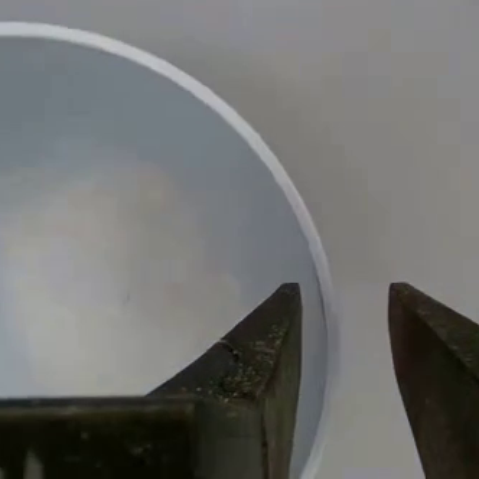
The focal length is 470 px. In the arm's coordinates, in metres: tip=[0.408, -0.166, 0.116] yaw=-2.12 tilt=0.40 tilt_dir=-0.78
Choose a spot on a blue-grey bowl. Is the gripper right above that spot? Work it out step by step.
Blue-grey bowl: pixel (54, 248)
Spot straight below the gripper: (300, 271)
Offset right in the picture ≈ -0.097 m
Offset up in the picture ≈ 0.013 m
Picture right, in the arm's axes = (cos(yaw), sin(yaw)) = (cos(-2.12), sin(-2.12)) = (-0.522, -0.853)
Picture up, in the arm's axes = (-sin(yaw), cos(yaw)) = (0.853, -0.522)
Move = offset right × picture right + offset up × picture up = -0.097 × (-0.522, -0.853) + 0.013 × (0.853, -0.522) = (0.062, 0.076) m
Target = tip + move = (0.408, -0.166) + (0.062, 0.076) = (0.470, -0.090) m
Length of the move = √(0.062² + 0.076²) = 0.098 m
Lined up (within 0.02 m)? 0.098 ≥ 0.02, so no
